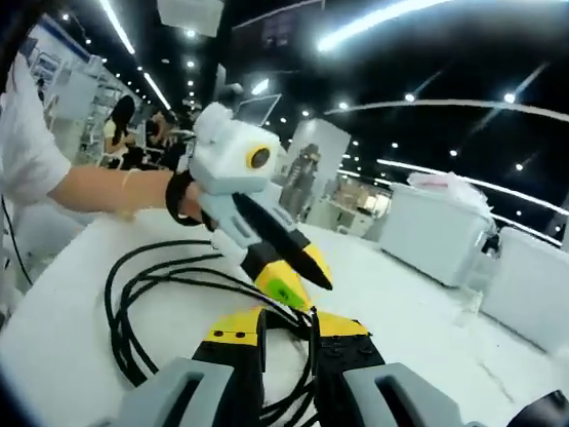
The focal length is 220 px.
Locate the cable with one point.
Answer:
[128, 305]

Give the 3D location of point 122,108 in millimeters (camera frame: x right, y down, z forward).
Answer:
(-1514, -947, 1403)

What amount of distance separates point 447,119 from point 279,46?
11.613ft

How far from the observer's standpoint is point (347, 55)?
254.4 cm

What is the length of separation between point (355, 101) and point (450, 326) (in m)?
4.399

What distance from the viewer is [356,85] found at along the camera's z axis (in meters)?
3.239

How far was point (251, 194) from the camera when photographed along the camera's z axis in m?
0.226

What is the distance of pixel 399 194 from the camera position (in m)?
0.764

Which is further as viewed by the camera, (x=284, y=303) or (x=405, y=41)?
(x=405, y=41)

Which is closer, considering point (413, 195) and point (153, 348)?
point (153, 348)

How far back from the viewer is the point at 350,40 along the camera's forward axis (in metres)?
2.175

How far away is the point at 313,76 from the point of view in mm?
3529

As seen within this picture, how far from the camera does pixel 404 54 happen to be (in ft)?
6.319

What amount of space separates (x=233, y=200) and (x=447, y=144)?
15.508 ft

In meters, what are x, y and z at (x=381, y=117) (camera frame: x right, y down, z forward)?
(2.054, -2.037, 3.946)

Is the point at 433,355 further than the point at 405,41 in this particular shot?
No

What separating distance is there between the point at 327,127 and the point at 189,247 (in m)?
5.550

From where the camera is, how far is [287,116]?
16.891 ft
